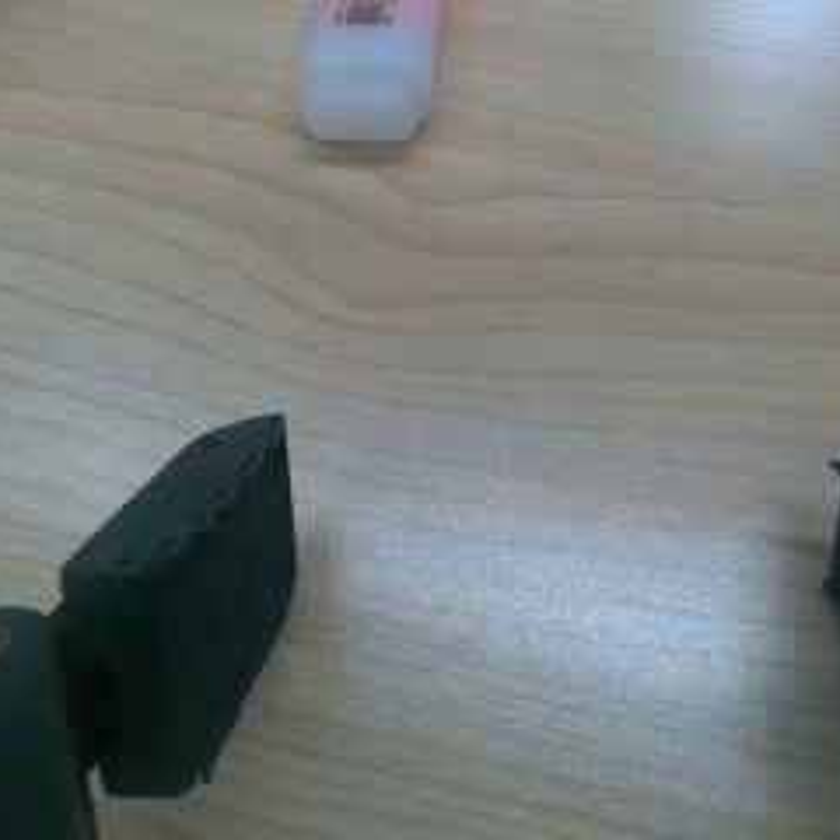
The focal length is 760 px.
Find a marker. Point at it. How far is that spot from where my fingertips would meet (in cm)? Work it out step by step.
Where the fingertips would meet: pixel (559, 463), depth ≈ 11.2 cm
Marker: pixel (362, 78), depth ≈ 13.5 cm
Ahead = object depth − fingertip depth = 13.5 − 11.2 = 2.3 cm
Right of the fingertips ≈ -3.3 cm
Down from the fingertips ≈ -6.7 cm
Total distance = √(ahead² + right² + down²) = √(2.3² + (-3.3)² + (-6.7)²) = 7.8 cm
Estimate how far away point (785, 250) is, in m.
0.133
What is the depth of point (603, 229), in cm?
13.6
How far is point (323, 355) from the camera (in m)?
0.123
